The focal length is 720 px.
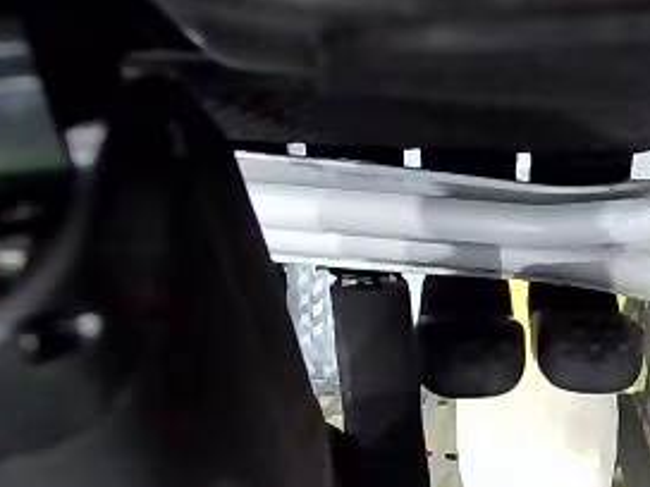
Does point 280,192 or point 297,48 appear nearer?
point 297,48

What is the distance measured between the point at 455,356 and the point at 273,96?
0.206 feet

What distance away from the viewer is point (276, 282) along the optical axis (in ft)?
0.229

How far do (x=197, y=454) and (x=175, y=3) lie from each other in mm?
33

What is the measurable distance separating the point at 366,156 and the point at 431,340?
0.102 ft

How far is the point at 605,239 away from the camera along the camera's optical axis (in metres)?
0.100

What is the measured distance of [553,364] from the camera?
0.369 ft

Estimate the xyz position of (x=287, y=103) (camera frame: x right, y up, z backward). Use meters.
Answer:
(-0.003, 0.012, -0.067)

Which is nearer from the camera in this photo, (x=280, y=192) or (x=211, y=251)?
(x=211, y=251)

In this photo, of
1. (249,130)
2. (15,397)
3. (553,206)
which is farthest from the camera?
(553,206)

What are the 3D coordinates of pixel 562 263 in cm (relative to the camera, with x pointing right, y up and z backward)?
(3.5, -0.3, -10.4)

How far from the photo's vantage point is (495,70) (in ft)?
0.185

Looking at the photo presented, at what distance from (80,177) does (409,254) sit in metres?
0.063

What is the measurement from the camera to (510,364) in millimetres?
113

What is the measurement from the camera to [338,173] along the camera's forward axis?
0.109m

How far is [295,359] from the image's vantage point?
0.073 metres

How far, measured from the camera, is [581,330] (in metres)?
0.108

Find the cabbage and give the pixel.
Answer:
(534,447)
